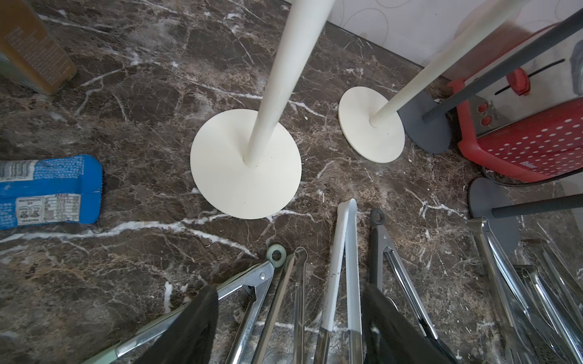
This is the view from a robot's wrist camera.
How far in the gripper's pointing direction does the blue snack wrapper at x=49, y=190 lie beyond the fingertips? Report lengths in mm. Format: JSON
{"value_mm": 93}
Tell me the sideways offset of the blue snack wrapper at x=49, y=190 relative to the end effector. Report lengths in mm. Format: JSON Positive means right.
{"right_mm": -209}
